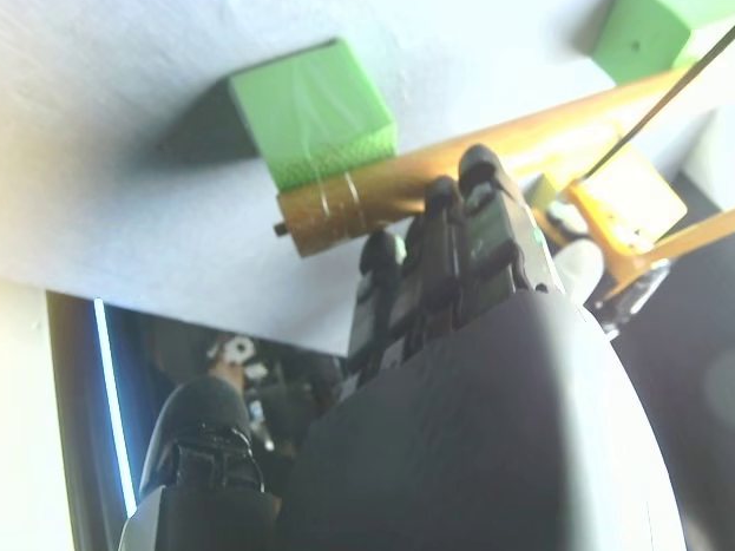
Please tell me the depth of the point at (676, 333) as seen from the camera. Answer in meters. approximately 0.586 meters
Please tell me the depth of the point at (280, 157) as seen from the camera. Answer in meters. approximately 0.158 meters
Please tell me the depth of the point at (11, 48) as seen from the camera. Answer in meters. approximately 0.159 meters
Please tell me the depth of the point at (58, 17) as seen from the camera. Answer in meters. approximately 0.156 meters
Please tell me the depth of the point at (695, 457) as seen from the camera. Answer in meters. approximately 0.562 meters
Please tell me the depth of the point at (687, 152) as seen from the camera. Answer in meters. approximately 0.498 meters
